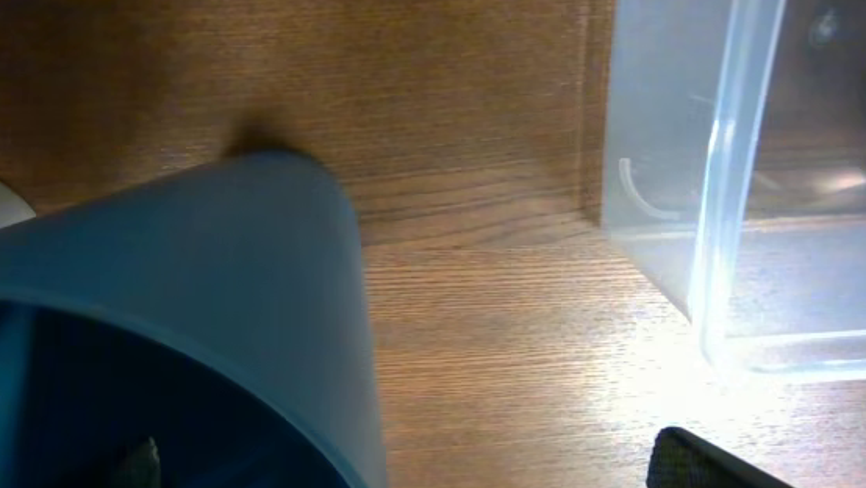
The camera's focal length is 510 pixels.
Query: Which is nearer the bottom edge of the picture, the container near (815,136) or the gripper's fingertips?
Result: the gripper's fingertips
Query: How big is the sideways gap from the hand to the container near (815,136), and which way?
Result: right: 17.4 centimetres
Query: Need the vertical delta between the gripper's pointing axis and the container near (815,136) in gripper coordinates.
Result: up: 3.2 centimetres
